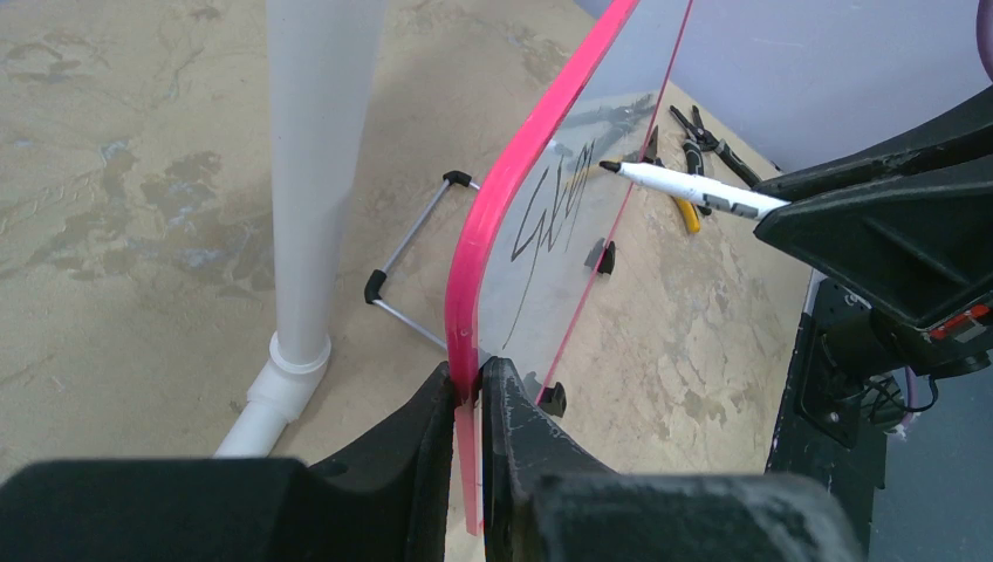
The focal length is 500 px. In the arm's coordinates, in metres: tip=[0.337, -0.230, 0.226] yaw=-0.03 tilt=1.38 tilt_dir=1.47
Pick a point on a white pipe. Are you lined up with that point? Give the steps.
White pipe: pixel (322, 29)
Where the gripper would land if lowered straight down: (477, 367)
Gap right in the picture ≈ -0.054 m
Gap up in the picture ≈ 0.047 m
Picture right, in the arm's axes = (cos(yaw), sin(yaw)) = (cos(-0.03), sin(-0.03)) = (1.000, -0.030)
Picture up, in the arm's axes = (-sin(yaw), cos(yaw)) = (0.030, 1.000)
Move = gap right × picture right + gap up × picture up = -0.054 × (1.000, -0.030) + 0.047 × (0.030, 1.000) = (-0.053, 0.049) m
New position = tip + move = (0.337, -0.230) + (-0.053, 0.049) = (0.284, -0.181) m
Length of the move = √((-0.053)² + 0.049²) = 0.072 m
Lined up (within 0.02 m)? 0.072 ≥ 0.02, so no
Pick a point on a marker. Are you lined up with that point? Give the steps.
Marker: pixel (702, 190)
Where the gripper would land if lowered straight down: (477, 367)
Gap right in the picture ≈ 0.073 m
Gap up in the picture ≈ 0.065 m
Picture right, in the arm's axes = (cos(yaw), sin(yaw)) = (cos(-0.03), sin(-0.03)) = (1.000, -0.030)
Picture up, in the arm's axes = (-sin(yaw), cos(yaw)) = (0.030, 1.000)
Move = gap right × picture right + gap up × picture up = 0.073 × (1.000, -0.030) + 0.065 × (0.030, 1.000) = (0.075, 0.063) m
New position = tip + move = (0.337, -0.230) + (0.075, 0.063) = (0.412, -0.167) m
Length of the move = √(0.075² + 0.063²) = 0.098 m
Lined up (within 0.02 m)? 0.098 ≥ 0.02, so no
